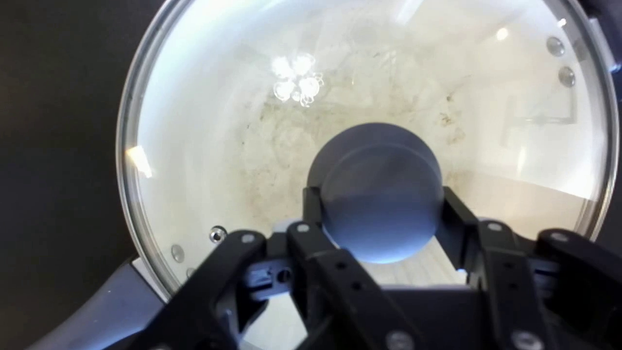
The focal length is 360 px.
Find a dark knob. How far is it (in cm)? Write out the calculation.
Position in the image: (379, 189)
Edges: (322, 148), (434, 234)
Size in the image = √((434 − 322)² + (234 − 148)²) = 141 px
True size ≈ 6.3 cm
Depth = focal length × true size / size in the image = 360 × 6.3 / 141 = 16.1 cm
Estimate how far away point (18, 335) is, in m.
0.316
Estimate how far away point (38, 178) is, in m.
0.288
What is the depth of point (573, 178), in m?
0.215
